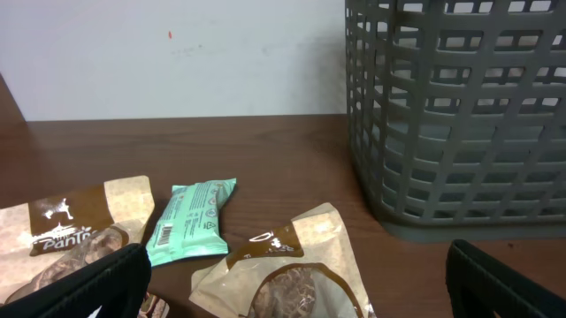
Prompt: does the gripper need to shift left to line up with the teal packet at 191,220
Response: yep

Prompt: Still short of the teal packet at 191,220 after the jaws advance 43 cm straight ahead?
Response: nope

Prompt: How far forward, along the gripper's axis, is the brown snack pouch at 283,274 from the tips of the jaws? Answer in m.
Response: 0.096

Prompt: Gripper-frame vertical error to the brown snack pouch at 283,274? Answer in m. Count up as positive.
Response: -0.113

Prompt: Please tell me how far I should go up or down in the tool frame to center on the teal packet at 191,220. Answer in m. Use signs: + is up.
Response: -0.119

